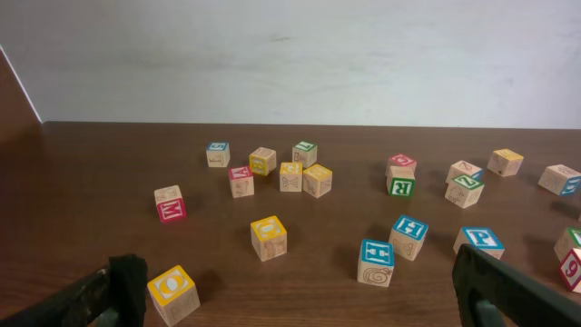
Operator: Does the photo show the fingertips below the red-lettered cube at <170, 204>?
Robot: yes
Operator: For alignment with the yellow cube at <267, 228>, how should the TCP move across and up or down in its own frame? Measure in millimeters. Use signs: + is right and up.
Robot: -24, -125
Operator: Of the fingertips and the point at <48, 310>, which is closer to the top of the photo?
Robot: the fingertips
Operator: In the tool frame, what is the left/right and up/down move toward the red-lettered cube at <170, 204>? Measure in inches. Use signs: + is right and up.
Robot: -5.7, -5.0
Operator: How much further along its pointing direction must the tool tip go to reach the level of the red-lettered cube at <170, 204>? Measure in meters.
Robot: 0.225
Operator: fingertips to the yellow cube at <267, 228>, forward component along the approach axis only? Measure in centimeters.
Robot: 17.8
